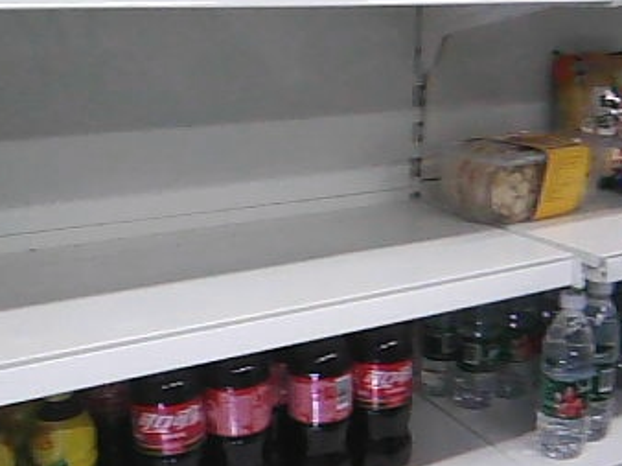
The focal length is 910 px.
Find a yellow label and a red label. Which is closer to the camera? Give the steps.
Yellow label: at (61, 448), depth ≈ 91.6 cm
Red label: at (380, 384), depth ≈ 106.7 cm
Compare the depths: 91.6 < 106.7
Closer to the camera: yellow label
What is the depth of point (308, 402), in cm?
103.3
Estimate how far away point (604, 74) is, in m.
1.319
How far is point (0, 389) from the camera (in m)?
0.726
